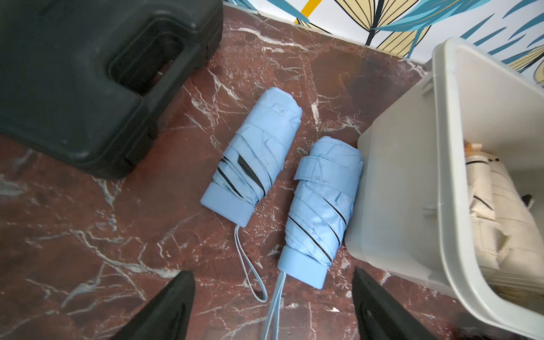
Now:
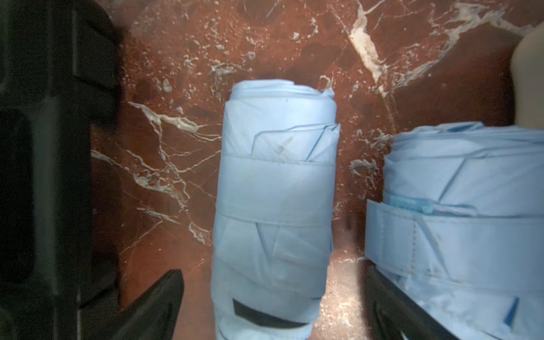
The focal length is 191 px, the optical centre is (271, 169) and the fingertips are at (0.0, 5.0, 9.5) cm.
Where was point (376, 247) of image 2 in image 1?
[300, 172]
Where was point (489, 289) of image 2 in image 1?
[333, 187]
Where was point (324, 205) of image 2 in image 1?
[288, 141]
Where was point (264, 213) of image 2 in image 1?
[267, 128]
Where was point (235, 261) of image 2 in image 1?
[249, 140]
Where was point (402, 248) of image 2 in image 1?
[310, 169]
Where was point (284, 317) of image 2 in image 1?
[256, 174]
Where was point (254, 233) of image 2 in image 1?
[260, 133]
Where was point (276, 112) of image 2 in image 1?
[284, 100]
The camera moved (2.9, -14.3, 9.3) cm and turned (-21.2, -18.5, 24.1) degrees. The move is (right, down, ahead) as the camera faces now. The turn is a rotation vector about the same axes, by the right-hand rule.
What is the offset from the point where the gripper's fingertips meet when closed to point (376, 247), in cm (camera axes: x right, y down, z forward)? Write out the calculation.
Same point in image 1: (300, 172)
Lens distortion: small
Without the rotation = (300, 172) rotated by (21.2, 18.5, -24.1) degrees = (355, 66)
Shift in y = 66 - 247 = -181 px
Pixels from centre = 66 - 169 = -103 px
Depth = (focal length * move down - pixels from centre * move ahead) / shift = (191 * (-14.3) - (-103) * 9.3) / (-181) = (-2731.3 - (-957.9)) / (-181) = -1773.4 / (-181) = 9.8 cm
Right of the camera: about 5.4 cm
Down from the camera: about 3.8 cm
From the fingertips = (right, down, depth) - fingertips = (5.4, 3.8, 9.8) - (0.0, 5.0, 9.5) = (5.4, -1.2, 0.3) cm
If I closed now, would that point be between the fingertips? no
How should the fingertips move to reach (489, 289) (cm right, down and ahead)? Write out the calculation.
Same point in image 1: (333, 187)
Lens distortion: small
Without the rotation = (333, 187) rotated by (21.2, 18.5, -24.1) degrees = (404, 63)
Shift in y = 63 - 289 = -226 px
Pixels from centre = 63 - 169 = -106 px
Depth = (focal length * move down - pixels from centre * move ahead) / shift = (191 * (-14.3) - (-106) * 9.3) / (-226) = (-2731.3 - (-985.8)) / (-226) = -1745.5 / (-226) = 7.7 cm
Right of the camera: about 8.8 cm
Down from the camera: about 4.6 cm
From the fingertips = (right, down, depth) - fingertips = (8.8, 4.6, 7.7) - (0.0, 5.0, 9.5) = (8.8, -0.4, -1.8) cm
If I closed now, would that point be between the fingertips? no
